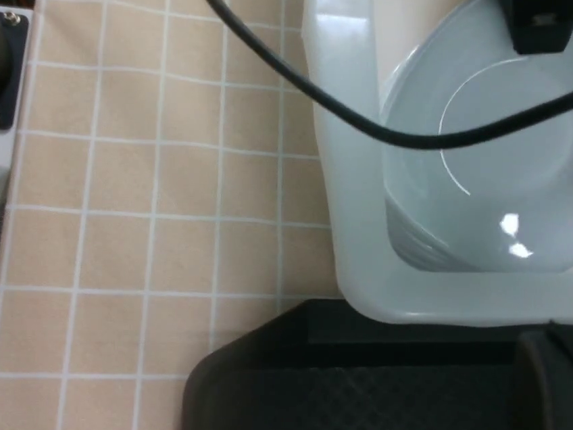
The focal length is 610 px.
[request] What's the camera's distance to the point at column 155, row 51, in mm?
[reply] approximately 419 millimetres
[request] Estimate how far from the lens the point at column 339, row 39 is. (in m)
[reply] approximately 0.275 metres
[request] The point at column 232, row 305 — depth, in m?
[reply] approximately 0.374 metres
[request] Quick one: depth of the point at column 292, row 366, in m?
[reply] approximately 0.363 metres
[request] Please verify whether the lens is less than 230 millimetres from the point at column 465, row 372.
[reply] no
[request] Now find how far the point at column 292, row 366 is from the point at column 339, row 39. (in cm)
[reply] approximately 19.1 centimetres
